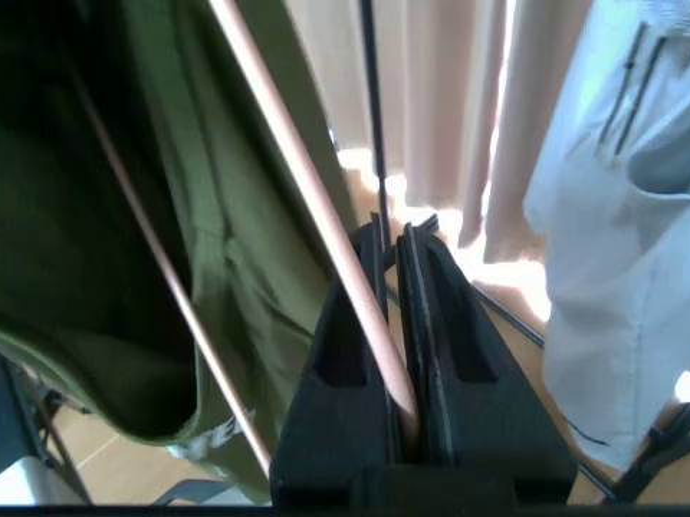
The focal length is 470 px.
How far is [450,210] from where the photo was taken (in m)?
1.184

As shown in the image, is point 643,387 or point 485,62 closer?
point 643,387

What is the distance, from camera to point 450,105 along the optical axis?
0.909m

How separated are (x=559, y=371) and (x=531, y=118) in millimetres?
432

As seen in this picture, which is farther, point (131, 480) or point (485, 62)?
point (131, 480)

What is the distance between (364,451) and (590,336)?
514 mm

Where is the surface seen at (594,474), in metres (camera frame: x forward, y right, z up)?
(0.911, 0.497, -0.430)

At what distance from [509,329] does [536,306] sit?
0.086 m

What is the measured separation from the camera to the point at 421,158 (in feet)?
3.584

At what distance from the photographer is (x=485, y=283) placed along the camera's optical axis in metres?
1.184

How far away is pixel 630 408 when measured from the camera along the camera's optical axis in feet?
1.773

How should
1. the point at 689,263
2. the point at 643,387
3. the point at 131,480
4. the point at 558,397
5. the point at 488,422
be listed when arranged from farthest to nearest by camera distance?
1. the point at 131,480
2. the point at 558,397
3. the point at 643,387
4. the point at 689,263
5. the point at 488,422

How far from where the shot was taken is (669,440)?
2.978 ft

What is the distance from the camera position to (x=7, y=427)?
1.297 feet

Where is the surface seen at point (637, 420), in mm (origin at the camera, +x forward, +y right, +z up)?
(559, 359, -198)

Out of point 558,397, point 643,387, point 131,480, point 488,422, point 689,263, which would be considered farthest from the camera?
point 131,480

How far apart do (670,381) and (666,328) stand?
0.103 metres

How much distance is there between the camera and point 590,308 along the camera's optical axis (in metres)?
0.461

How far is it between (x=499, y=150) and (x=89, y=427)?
1.147m

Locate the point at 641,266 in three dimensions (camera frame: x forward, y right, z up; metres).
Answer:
(0.388, 0.252, -0.007)

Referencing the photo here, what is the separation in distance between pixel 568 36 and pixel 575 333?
1.462 ft

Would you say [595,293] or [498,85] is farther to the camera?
[498,85]

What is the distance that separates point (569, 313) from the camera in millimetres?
492
